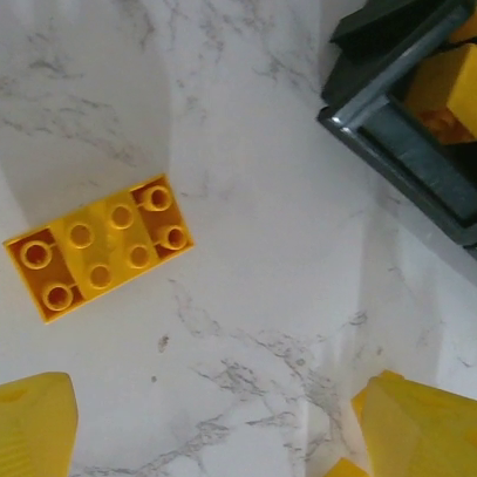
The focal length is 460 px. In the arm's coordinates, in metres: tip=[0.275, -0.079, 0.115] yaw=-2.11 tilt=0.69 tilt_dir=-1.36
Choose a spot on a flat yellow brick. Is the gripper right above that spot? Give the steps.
Flat yellow brick: pixel (100, 260)
Going straight down, the gripper lands at: (89, 313)
Gap right in the picture ~ -0.001 m
Gap up in the picture ~ 0.023 m
Picture right, in the arm's axes = (cos(yaw), sin(yaw)) = (cos(-2.11), sin(-2.11)) = (-0.513, -0.858)
Picture up, in the arm's axes = (-sin(yaw), cos(yaw)) = (0.858, -0.513)
Move = gap right * picture right + gap up * picture up = -0.001 * (-0.513, -0.858) + 0.023 * (0.858, -0.513) = (0.020, -0.011) m
New position = tip + move = (0.275, -0.079) + (0.020, -0.011) = (0.295, -0.090) m
Distance to move = sqrt(0.020**2 + (-0.011)**2) = 0.023 m
Lined up (within 0.02 m)? 0.023 >= 0.02, so no
